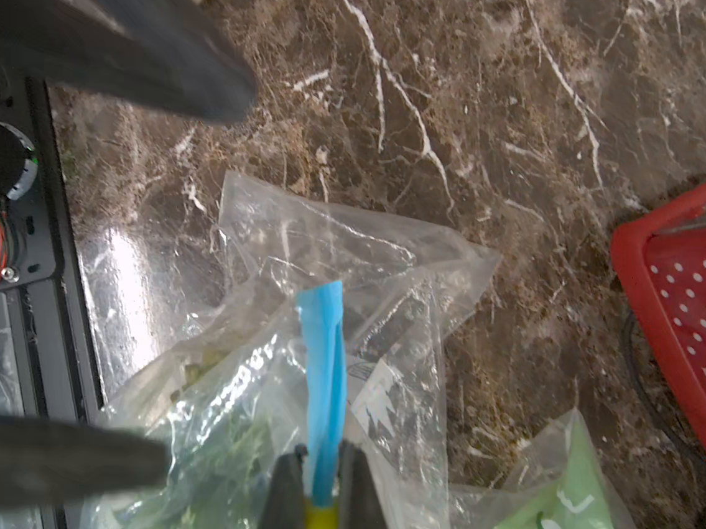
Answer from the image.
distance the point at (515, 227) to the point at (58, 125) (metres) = 0.436
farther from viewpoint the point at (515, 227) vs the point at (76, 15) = point at (515, 227)
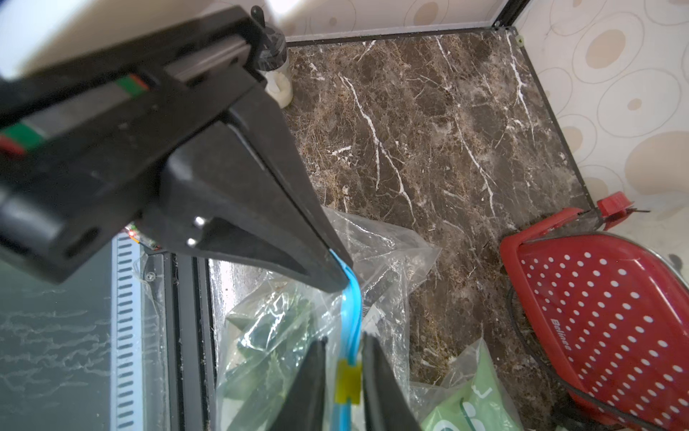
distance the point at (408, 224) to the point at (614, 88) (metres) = 0.453
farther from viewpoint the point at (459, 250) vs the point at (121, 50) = point at (459, 250)
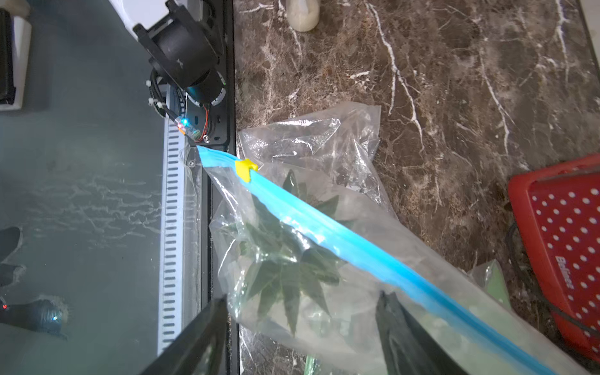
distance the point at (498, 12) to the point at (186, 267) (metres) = 0.755
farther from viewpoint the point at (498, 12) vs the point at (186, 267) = point at (498, 12)
